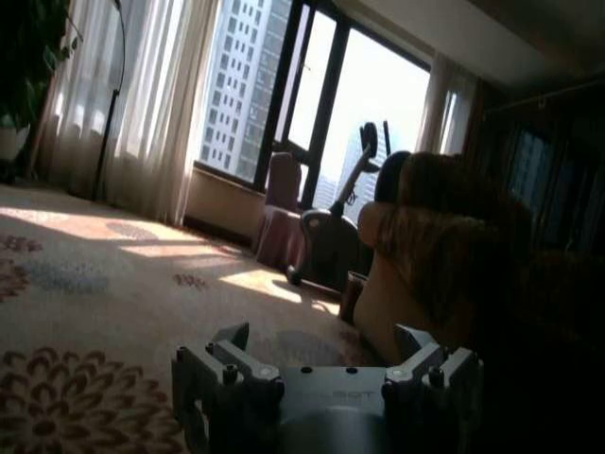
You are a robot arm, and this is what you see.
What's the camera depth reading for the surface at (x=370, y=263)? (Unit: cm)
Answer: 287 cm
Pick the farther one: the surface at (x=383, y=105) or the surface at (x=157, y=112).
Answer: the surface at (x=383, y=105)
what depth is the surface at (x=181, y=186) at
(Unit: cm)
Answer: 310 cm
Can you measure the surface at (x=181, y=186) to the surface at (x=383, y=105)? (Unit: cm)
Answer: 250 cm
From this vantage point, how far off is the surface at (x=5, y=168)? (Unit: cm)
Answer: 224 cm
What's the depth to the surface at (x=173, y=150)? (Unit: cm)
Answer: 305 cm
how far away is the surface at (x=245, y=237) from the camera in this shot
(Unit: cm)
Answer: 342 cm
